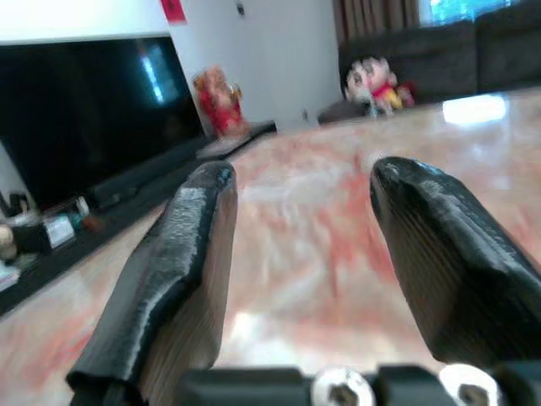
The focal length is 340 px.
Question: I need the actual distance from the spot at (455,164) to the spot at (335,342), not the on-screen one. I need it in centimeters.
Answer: 32.6 centimeters.

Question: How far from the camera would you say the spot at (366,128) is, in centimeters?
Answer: 74.8 centimeters.

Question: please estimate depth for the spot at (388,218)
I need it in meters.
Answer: 0.085 meters.

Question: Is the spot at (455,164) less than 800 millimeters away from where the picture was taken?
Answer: Yes.

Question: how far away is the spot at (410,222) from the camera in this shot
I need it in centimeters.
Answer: 7.2 centimeters.

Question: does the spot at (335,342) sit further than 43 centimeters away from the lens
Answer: No.

